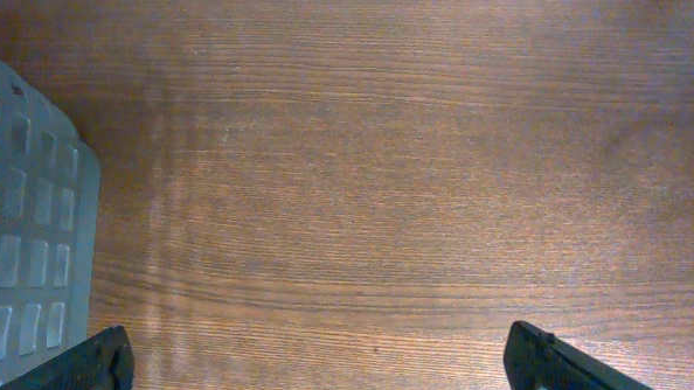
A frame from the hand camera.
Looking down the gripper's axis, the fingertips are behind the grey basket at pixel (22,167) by 0.13 metres.
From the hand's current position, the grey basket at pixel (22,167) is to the left.
